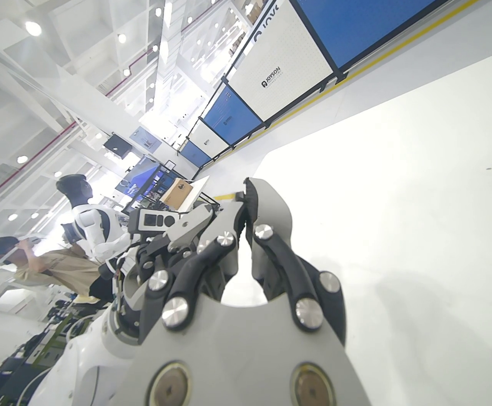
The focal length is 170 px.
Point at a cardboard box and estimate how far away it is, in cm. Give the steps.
Location: (180, 189)
Endpoints: (168, 205), (186, 181)
Size in the image = √((186 - 168)² + (205 - 181)²) = 30 px
Real size ≈ 30.0 cm
Distance from the camera = focal length × real size / size in the image = 170 × 30.0 / 30 = 170.0 cm
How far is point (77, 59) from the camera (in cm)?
315.2
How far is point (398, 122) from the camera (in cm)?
31.9
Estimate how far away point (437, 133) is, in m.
0.25
